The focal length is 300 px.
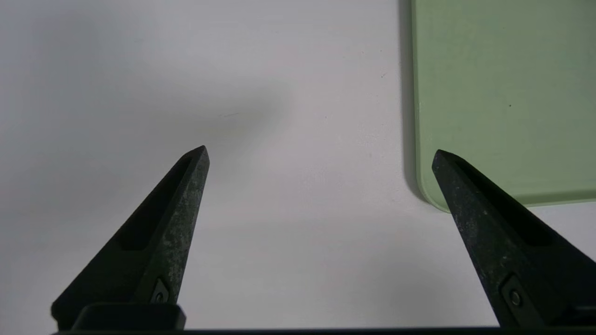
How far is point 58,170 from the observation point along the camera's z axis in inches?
9.25

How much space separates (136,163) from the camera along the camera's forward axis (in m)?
0.239

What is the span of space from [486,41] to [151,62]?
27.4cm

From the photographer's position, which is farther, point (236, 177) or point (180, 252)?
point (236, 177)

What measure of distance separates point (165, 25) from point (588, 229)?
0.405m

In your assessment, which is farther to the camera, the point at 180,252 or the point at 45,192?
the point at 45,192

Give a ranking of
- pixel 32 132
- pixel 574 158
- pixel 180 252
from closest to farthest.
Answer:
pixel 180 252, pixel 32 132, pixel 574 158

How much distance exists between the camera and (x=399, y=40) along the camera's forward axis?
0.245 meters

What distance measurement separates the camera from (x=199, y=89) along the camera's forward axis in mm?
237

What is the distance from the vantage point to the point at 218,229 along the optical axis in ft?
0.815

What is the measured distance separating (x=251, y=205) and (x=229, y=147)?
5.1cm

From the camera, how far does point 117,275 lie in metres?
0.066

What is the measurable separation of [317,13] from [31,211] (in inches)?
10.90

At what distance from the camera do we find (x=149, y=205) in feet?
0.284

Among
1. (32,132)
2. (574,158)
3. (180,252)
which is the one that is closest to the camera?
(180,252)

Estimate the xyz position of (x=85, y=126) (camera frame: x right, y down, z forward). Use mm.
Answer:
(-167, -34, 234)

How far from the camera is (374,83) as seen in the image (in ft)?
0.809

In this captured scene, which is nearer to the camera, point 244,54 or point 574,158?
point 244,54

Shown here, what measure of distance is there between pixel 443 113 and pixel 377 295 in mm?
167

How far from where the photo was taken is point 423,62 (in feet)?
0.807

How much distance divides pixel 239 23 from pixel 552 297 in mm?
245

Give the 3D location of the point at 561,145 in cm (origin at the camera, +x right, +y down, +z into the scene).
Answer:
(23.2, -2.1, 26.1)

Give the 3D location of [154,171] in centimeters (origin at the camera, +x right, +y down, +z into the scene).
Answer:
(-11.5, 0.2, 24.0)
